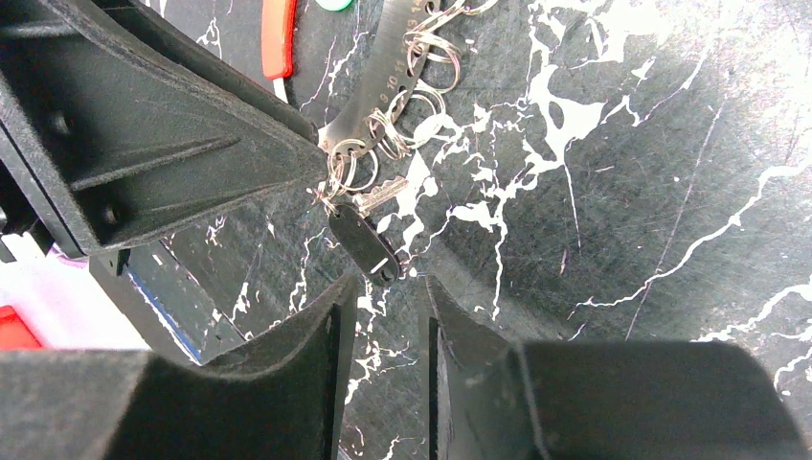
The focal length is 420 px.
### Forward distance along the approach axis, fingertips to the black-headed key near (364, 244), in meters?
about 0.046 meters

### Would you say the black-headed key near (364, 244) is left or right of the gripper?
left

